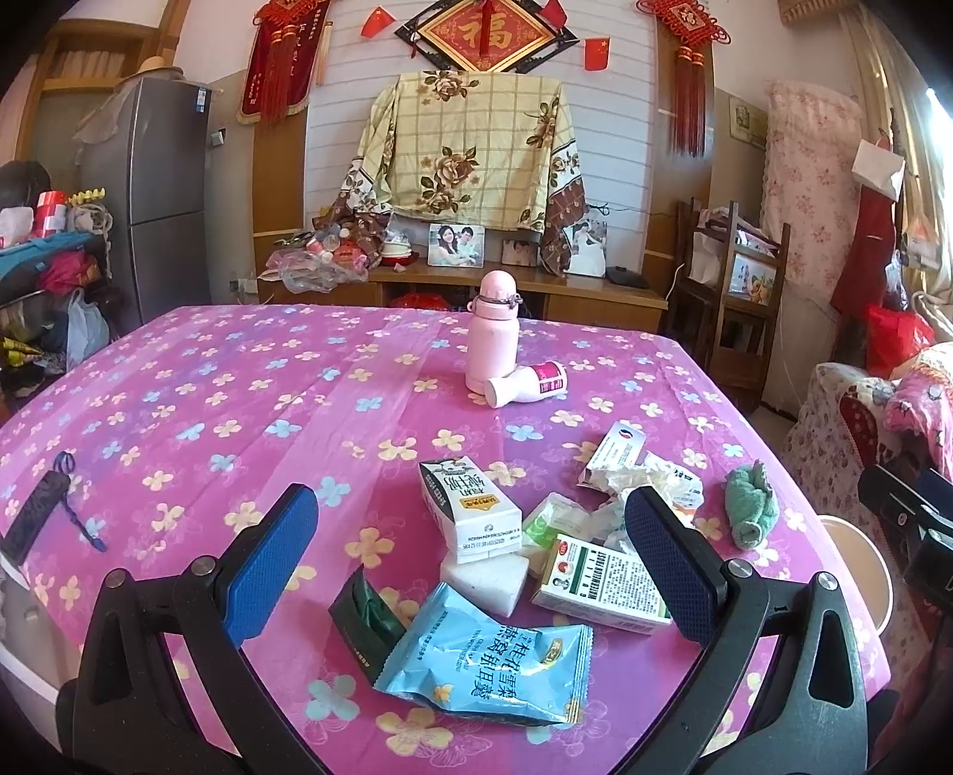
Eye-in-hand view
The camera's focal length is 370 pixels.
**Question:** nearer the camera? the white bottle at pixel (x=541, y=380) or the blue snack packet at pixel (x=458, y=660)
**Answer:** The blue snack packet

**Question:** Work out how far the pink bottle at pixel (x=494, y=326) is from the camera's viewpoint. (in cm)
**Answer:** About 47.0 cm

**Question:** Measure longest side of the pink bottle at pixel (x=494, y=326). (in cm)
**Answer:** About 14.4 cm

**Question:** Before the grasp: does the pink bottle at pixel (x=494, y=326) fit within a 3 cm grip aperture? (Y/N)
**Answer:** N

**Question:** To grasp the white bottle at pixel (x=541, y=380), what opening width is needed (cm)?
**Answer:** About 4.9 cm

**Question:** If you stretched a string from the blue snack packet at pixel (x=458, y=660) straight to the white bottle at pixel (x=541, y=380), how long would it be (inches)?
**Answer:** About 14.6 in

